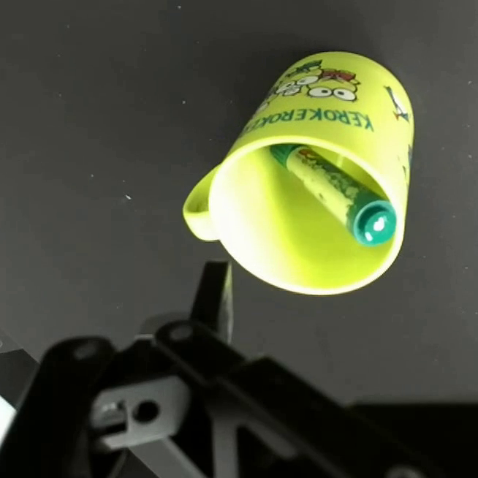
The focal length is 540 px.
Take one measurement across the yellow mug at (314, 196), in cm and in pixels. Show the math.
Actual size ≈ 12.3 cm
Edges: (254, 275), (401, 86)
Apparent size = √((401 − 254)² + (275 − 86)²) = 239 px
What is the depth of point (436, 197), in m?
0.321
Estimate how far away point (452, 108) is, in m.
0.285
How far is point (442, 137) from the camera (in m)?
0.296
